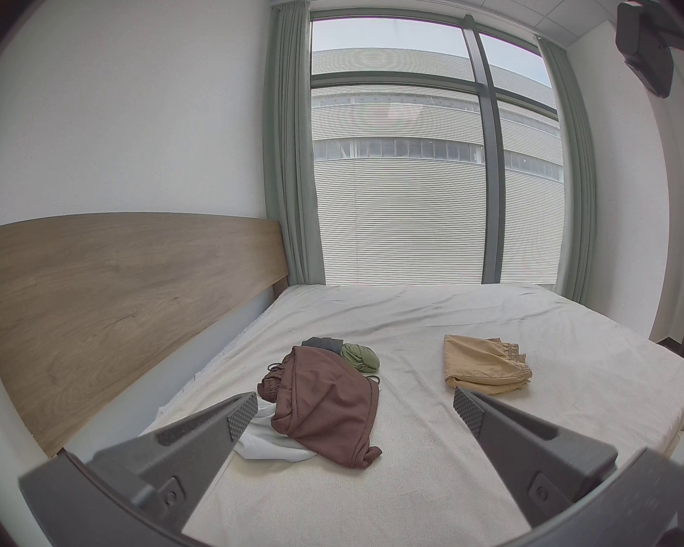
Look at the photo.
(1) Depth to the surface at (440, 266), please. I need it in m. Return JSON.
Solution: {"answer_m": 1.557}
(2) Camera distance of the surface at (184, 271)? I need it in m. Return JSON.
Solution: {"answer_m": 0.573}
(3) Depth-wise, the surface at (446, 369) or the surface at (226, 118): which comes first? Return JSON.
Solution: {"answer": "surface at (446, 369)"}
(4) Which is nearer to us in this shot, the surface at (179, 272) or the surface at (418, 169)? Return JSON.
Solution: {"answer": "surface at (179, 272)"}
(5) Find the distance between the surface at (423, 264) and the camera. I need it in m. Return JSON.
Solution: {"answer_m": 1.561}
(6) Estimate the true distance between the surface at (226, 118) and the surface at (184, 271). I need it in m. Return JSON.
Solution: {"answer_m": 0.844}
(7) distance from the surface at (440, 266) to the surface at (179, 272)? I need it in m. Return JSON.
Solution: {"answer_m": 1.621}
